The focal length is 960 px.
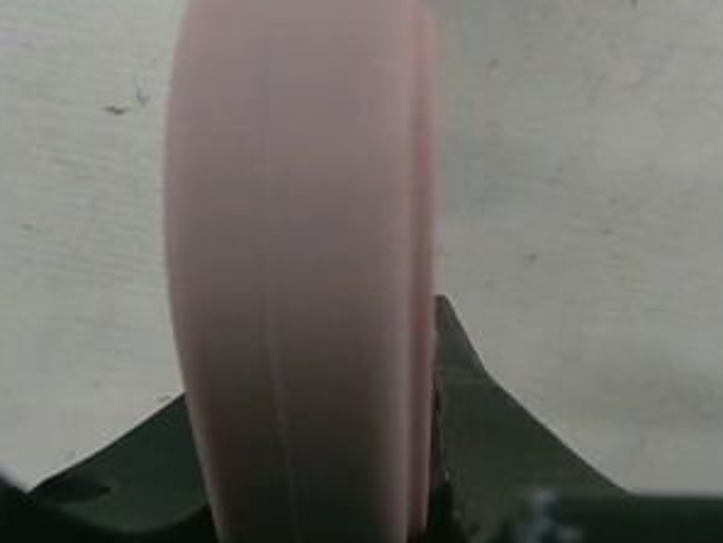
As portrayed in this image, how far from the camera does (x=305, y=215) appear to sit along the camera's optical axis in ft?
0.215

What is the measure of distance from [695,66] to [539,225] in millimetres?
55

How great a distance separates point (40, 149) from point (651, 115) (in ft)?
0.459

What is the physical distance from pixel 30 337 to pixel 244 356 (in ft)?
0.656

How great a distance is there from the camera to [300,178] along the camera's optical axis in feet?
0.214

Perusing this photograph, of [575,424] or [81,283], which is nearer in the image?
[81,283]

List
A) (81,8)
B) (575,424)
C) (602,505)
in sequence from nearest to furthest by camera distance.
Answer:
(602,505), (81,8), (575,424)

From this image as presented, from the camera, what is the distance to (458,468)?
0.081 metres

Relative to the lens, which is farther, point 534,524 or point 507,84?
point 507,84

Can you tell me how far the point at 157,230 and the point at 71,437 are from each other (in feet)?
0.277

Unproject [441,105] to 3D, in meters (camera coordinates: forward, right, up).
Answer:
(0.214, 0.018, 0.037)

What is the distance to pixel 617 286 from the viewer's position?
25.7cm

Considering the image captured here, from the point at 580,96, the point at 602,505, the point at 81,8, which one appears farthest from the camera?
the point at 580,96

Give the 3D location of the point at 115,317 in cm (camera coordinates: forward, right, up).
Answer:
(25.3, -6.3, -1.2)

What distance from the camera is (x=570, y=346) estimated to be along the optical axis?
27.2cm

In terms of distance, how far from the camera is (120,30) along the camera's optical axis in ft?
0.642

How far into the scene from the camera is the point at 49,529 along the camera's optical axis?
42 millimetres

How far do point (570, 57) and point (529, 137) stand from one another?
0.022m

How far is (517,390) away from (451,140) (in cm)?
9.5

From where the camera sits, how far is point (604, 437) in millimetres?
302

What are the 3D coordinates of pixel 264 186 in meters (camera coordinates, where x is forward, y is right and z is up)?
(0.065, -0.007, 0.006)

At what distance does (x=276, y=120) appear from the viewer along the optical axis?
0.214 ft
